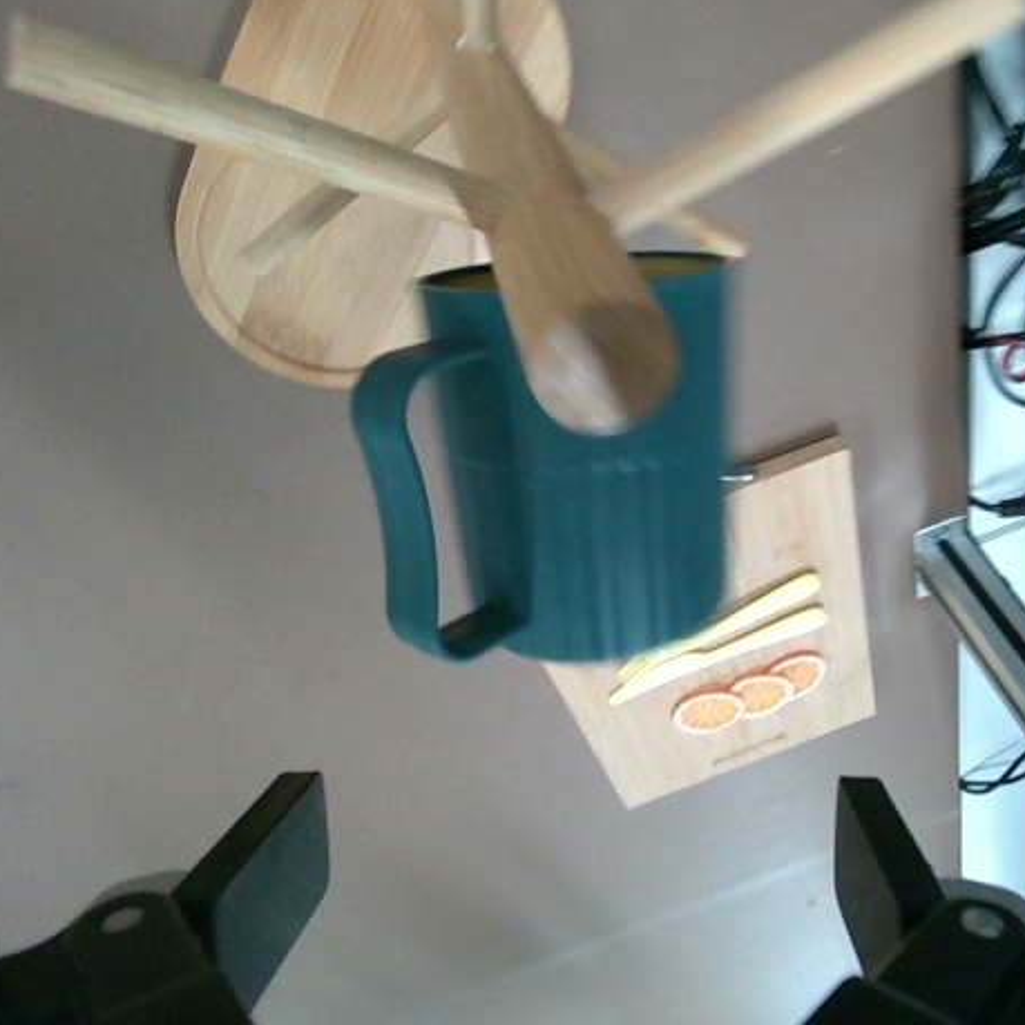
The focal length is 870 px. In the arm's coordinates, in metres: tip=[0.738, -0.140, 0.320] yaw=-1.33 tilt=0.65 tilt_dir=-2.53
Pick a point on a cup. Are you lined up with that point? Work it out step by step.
Cup: pixel (583, 499)
Spot straight below the gripper: (536, 660)
Gap right in the image ≈ 0.014 m
Gap up in the image ≈ 0.043 m
Image right, in the arm's axes = (cos(yaw), sin(yaw)) = (cos(-1.33), sin(-1.33)) = (0.238, -0.971)
Image up, in the arm's axes = (-sin(yaw), cos(yaw)) = (0.971, 0.238)
Move = gap right · image right + gap up · image up = 0.014 · (0.238, -0.971) + 0.043 · (0.971, 0.238) = (0.045, -0.003) m
Goal = tip + move = (0.738, -0.140) + (0.045, -0.003) = (0.783, -0.143) m
Length of the move = √(0.045² + (-0.003)²) = 0.045 m
Lined up (within 0.02 m)? 0.045 ≥ 0.02, so no
